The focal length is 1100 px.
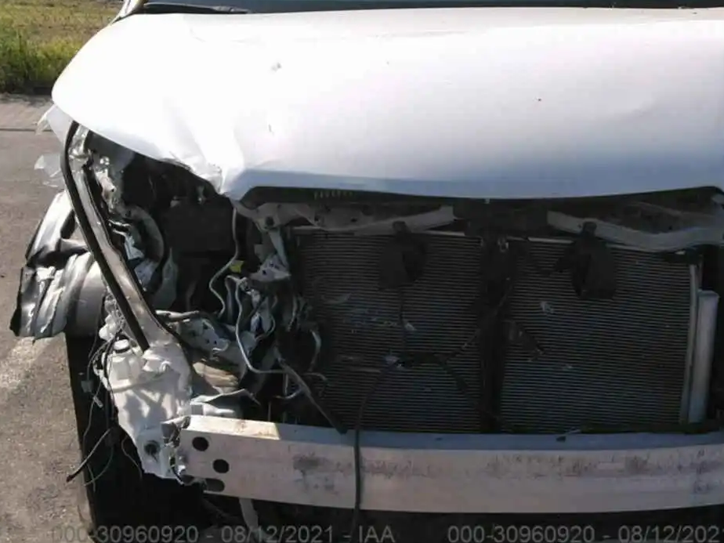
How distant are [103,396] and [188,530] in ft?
1.49

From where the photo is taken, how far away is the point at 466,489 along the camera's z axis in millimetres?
2218

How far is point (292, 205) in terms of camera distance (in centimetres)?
231

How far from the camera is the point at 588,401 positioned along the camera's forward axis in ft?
7.97

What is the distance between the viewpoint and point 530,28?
283 cm

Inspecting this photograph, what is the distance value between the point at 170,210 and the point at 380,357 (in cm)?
63

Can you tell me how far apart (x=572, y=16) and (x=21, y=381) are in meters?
2.42

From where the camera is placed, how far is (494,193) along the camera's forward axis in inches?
84.6

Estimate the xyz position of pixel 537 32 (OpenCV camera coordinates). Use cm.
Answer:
(45, -61, 278)

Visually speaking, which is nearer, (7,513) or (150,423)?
(150,423)

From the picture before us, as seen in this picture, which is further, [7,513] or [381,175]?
[7,513]

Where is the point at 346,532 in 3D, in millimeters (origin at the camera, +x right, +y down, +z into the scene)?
(-31, 571, 2424)

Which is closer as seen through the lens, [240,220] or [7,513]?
[240,220]

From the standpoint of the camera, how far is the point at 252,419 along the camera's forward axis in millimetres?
2337

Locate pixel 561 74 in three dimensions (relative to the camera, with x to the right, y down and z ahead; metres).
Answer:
(0.46, -0.45, 2.47)

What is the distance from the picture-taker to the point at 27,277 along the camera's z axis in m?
2.93

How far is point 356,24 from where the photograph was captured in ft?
9.74

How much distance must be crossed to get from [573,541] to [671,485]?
311mm

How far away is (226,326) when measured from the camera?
2.47 m

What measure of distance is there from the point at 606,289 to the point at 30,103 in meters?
6.88

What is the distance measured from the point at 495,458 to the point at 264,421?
0.49 meters
